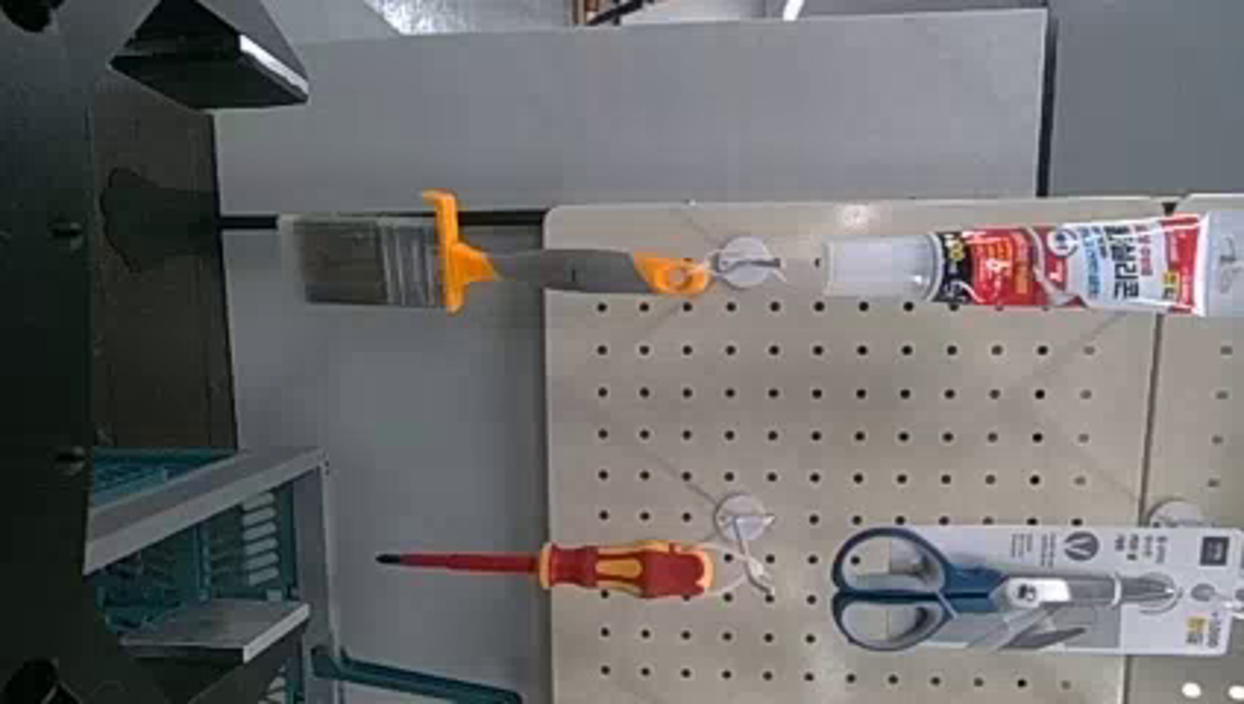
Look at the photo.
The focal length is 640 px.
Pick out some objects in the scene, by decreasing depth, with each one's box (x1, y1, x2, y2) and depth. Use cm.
- blue handled scissors: [830, 528, 1177, 651]; 43.7 cm
- white hook: [716, 493, 775, 595]; 43.5 cm
- beige pegboard: [546, 199, 1159, 704]; 42.6 cm
- beige pegboard: [1130, 197, 1244, 704]; 41.1 cm
- red yellow screwdriver: [376, 540, 713, 598]; 35.6 cm

